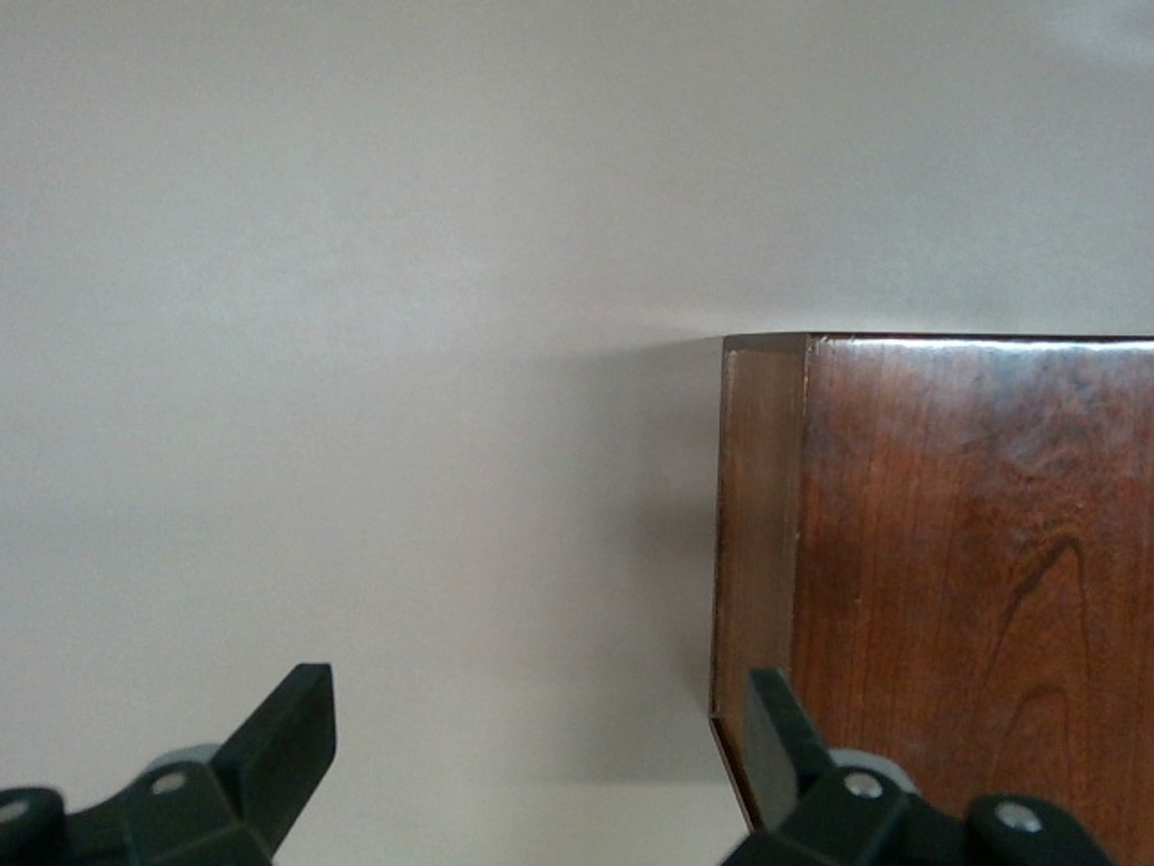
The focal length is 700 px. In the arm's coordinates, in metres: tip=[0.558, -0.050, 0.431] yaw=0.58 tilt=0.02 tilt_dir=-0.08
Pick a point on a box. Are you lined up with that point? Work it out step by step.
Box: pixel (956, 578)
Spot straight below the gripper: (564, 462)
Gap right in the image ≈ 0.228 m
Gap up in the image ≈ -0.043 m
Image right, in the arm's axes = (cos(yaw), sin(yaw)) = (cos(0.58), sin(0.58)) = (0.836, 0.548)
Image up, in the arm's axes = (-sin(yaw), cos(yaw)) = (-0.548, 0.836)
Move = gap right × image right + gap up × image up = 0.228 × (0.836, 0.548) + (-0.043) × (-0.548, 0.836) = (0.214, 0.089) m
New position = tip + move = (0.558, -0.050) + (0.214, 0.089) = (0.772, 0.039) m
Distance to move = √(0.214² + 0.089²) = 0.232 m
Lined up (within 0.02 m)? 0.232 ≥ 0.02, so no
